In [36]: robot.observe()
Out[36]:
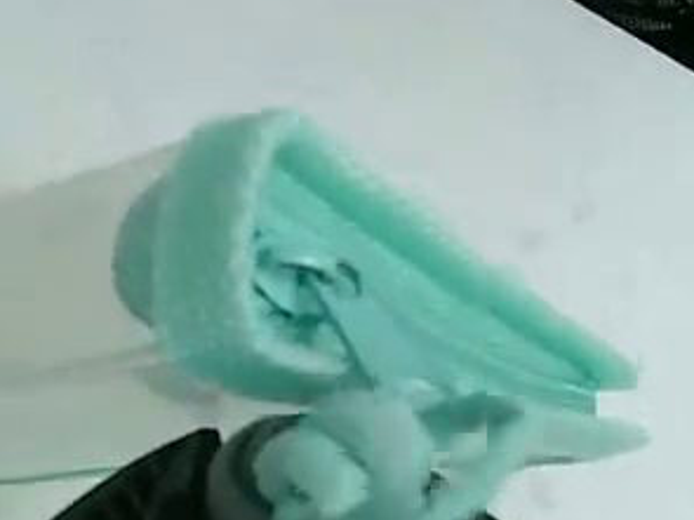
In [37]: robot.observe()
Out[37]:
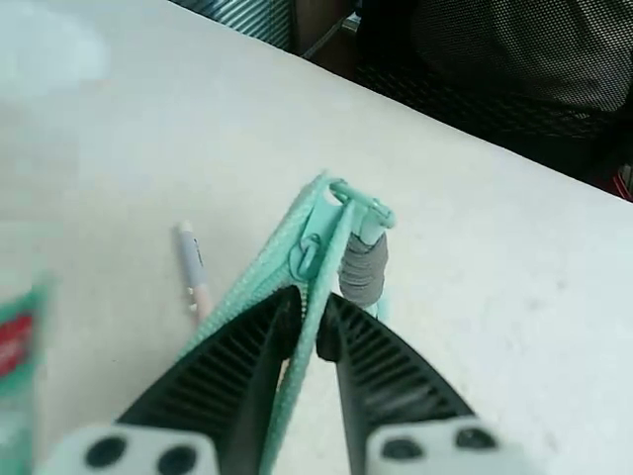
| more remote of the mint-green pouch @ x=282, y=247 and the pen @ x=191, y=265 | pen |
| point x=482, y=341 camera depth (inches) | 12.9 |
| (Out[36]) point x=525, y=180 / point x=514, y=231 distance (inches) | 1.1 |
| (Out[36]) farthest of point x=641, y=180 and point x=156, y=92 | point x=641, y=180 |
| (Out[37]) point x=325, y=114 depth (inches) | 16.6 |
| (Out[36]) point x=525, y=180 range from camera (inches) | 16.6 |
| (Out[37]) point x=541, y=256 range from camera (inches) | 14.5 |
